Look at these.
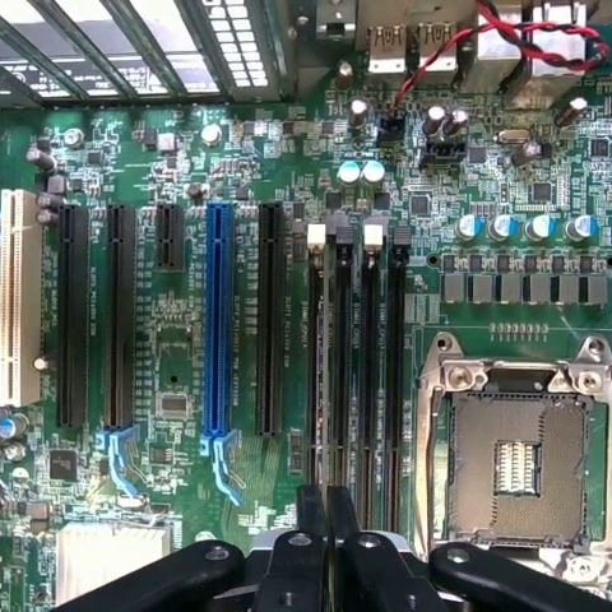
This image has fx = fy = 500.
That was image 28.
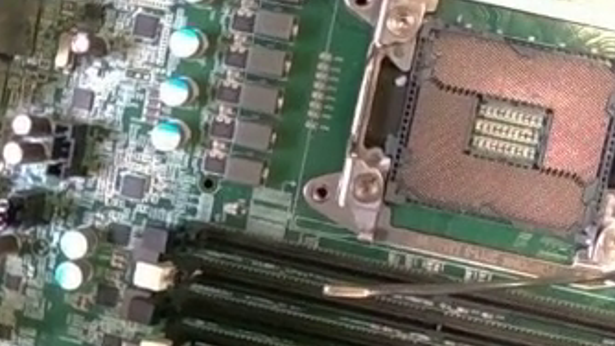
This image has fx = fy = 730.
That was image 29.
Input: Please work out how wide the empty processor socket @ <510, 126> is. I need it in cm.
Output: 5.9
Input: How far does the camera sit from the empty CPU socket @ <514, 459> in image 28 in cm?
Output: 19.2
